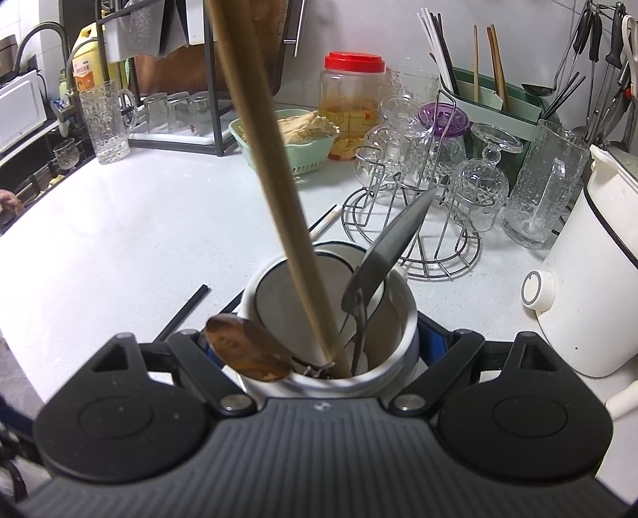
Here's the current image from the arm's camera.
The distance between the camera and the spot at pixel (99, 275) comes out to 26.1 cm.
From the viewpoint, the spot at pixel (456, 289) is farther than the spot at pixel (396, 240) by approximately 18.2 cm.
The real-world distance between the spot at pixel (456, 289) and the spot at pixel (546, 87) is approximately 34.4 cm.
